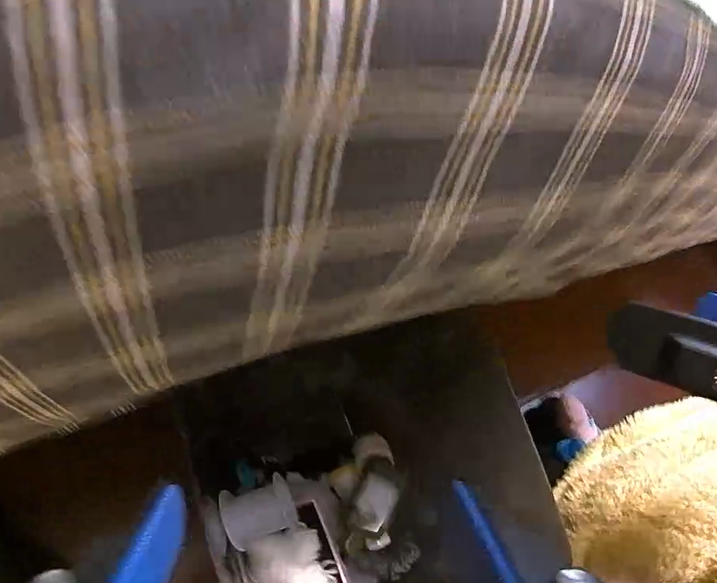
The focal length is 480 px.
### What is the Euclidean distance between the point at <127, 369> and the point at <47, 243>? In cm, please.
They're about 6.3 cm apart.

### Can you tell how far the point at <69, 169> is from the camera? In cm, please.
The camera is 6.5 cm from the point at <69, 169>.

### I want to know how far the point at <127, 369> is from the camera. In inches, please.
It's 4.9 in away.

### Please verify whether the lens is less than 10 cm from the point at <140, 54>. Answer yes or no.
yes

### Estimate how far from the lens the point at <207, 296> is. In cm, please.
Depth: 10.8 cm.

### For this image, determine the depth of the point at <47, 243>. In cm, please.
It's 7.3 cm away.

